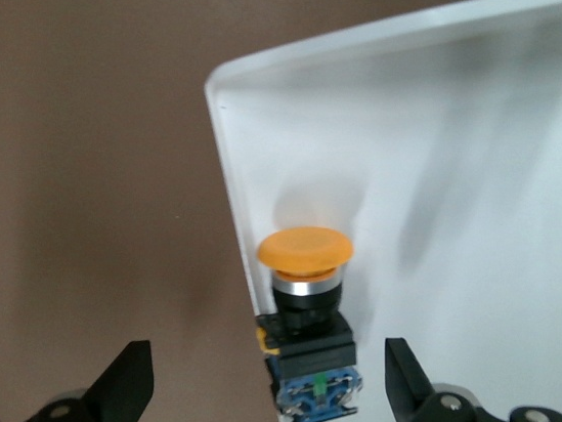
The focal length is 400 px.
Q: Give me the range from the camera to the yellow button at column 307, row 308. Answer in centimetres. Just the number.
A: 15.9
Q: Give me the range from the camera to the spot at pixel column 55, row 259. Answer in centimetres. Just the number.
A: 41.8
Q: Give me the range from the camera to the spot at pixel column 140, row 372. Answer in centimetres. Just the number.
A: 14.1
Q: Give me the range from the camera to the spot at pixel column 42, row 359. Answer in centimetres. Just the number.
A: 45.3
